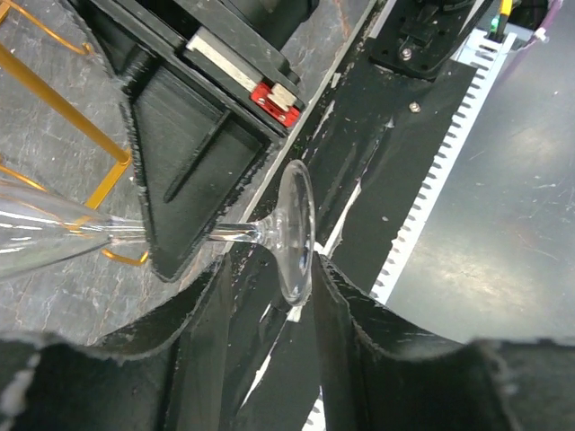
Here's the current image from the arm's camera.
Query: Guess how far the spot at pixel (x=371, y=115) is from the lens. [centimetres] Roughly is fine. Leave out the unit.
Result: 38
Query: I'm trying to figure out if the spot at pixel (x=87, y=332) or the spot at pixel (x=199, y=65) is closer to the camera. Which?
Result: spot at pixel (x=199, y=65)
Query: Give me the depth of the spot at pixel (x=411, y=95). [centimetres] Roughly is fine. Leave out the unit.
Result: 38
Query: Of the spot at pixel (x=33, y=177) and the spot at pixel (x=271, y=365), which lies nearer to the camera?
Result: spot at pixel (x=271, y=365)
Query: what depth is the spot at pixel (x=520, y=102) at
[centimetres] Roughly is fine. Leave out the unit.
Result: 36
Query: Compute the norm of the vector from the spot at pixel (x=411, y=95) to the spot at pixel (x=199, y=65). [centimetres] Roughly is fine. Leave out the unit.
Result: 28
